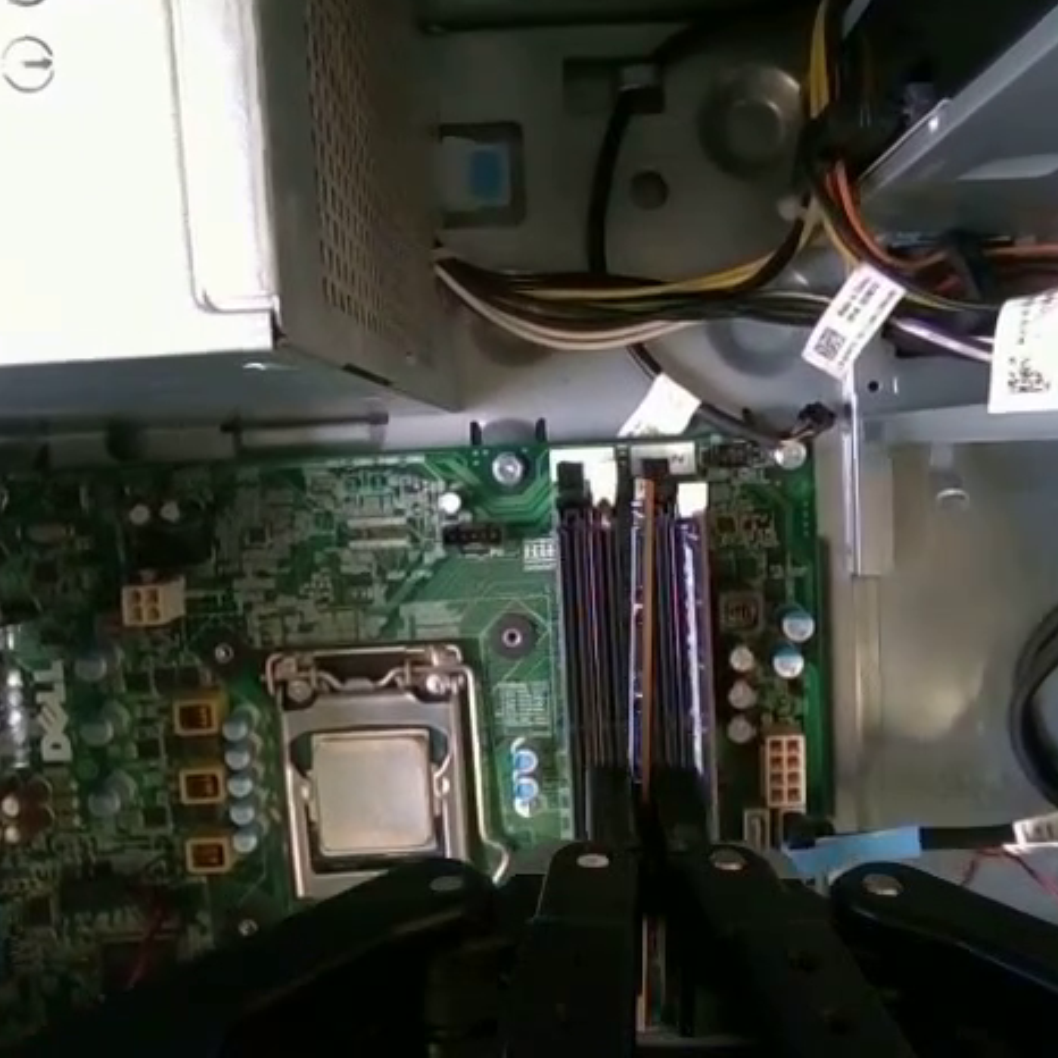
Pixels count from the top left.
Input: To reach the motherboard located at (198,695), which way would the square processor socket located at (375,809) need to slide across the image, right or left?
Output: left
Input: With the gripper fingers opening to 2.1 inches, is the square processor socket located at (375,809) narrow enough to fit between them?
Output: Yes
